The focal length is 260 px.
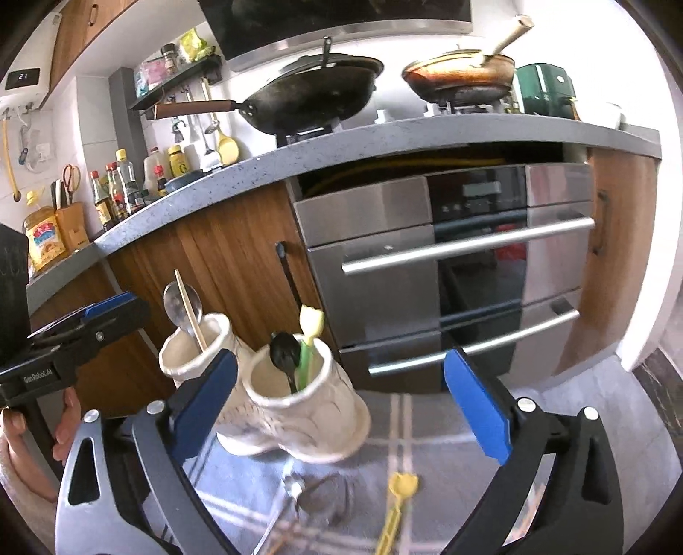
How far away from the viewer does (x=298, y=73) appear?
0.396 metres

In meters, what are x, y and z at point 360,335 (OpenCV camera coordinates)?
(0.042, 0.107, 0.494)

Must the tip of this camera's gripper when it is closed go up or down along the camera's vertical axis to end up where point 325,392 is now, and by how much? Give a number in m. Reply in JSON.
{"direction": "down", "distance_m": 0.052}

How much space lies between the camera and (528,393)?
0.729 feet

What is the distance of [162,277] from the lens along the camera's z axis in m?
0.446

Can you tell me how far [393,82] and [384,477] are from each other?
1.041 m

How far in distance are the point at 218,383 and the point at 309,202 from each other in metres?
0.329

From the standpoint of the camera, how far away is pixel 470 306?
45.7cm

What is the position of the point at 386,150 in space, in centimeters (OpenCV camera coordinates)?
(6.4, -17.1, 31.3)

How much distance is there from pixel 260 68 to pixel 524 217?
3.160ft

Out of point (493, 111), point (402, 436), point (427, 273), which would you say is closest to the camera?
point (402, 436)

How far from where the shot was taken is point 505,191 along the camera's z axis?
0.354 metres

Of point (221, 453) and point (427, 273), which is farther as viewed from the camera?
point (427, 273)

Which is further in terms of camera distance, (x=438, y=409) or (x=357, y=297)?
(x=357, y=297)

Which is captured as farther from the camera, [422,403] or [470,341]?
[470,341]

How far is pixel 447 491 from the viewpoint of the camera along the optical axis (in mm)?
167

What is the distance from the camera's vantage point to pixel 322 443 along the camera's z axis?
20.1 cm

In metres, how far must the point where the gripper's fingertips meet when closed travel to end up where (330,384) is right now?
0.085

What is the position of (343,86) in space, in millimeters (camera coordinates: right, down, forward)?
(11, -412, 448)

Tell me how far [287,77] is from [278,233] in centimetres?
32.7

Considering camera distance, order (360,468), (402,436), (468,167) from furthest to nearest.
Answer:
(468,167)
(402,436)
(360,468)

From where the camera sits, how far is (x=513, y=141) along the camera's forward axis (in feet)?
0.950

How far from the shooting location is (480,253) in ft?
1.336

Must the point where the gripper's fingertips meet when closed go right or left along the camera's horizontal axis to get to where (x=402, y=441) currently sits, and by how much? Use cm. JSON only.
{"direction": "right", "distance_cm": 6.6}

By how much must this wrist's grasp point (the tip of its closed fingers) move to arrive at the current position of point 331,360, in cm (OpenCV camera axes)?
(-0.7, 2.8, 7.7)

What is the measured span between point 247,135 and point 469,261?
848mm

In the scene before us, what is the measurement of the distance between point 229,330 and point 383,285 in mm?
286
